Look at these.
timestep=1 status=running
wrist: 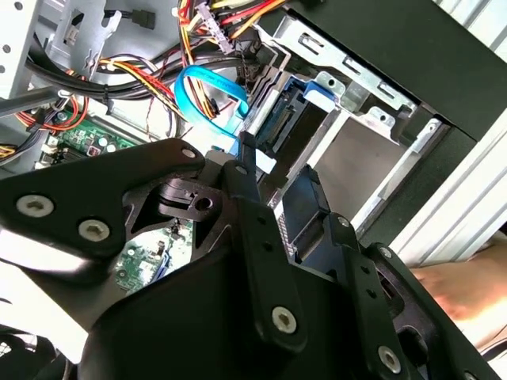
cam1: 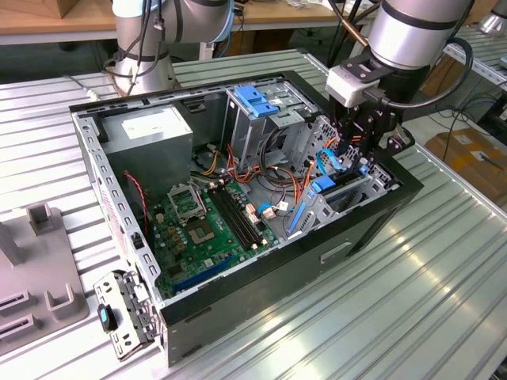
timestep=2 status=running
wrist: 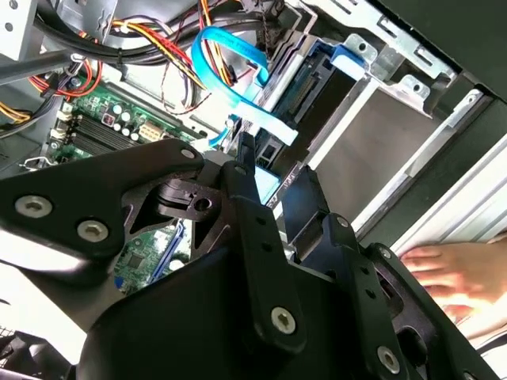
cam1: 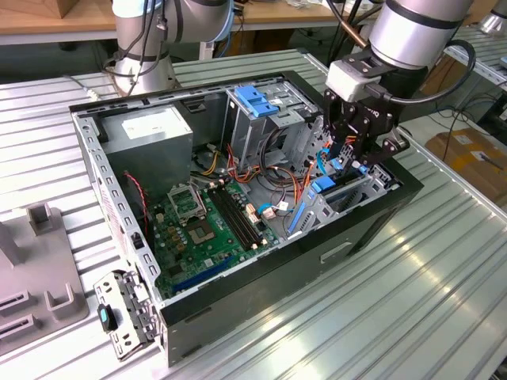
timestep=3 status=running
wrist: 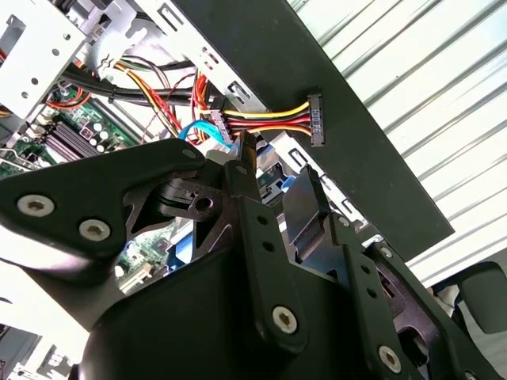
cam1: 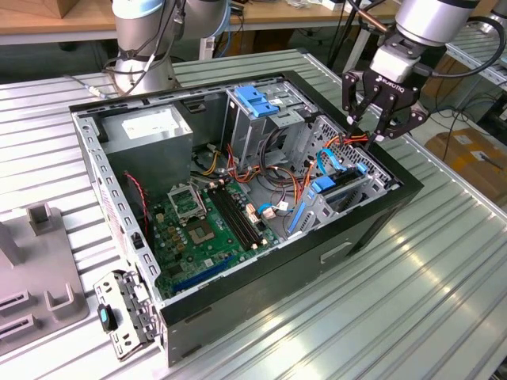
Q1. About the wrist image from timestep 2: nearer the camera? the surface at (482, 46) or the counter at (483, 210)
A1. The surface at (482, 46), by the look of it.

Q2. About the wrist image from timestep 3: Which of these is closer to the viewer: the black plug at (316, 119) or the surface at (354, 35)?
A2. The black plug at (316, 119).

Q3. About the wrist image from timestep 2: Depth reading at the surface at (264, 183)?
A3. The camera is 7.1 in from the surface at (264, 183).

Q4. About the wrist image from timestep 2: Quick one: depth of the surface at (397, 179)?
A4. The camera is 6.7 in from the surface at (397, 179).

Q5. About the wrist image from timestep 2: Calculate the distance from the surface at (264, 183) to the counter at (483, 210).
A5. ~13.5 in

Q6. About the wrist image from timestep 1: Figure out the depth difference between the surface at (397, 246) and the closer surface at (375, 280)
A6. 12.2 in farther.

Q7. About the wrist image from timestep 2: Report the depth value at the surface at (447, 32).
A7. The depth is 5.1 in.

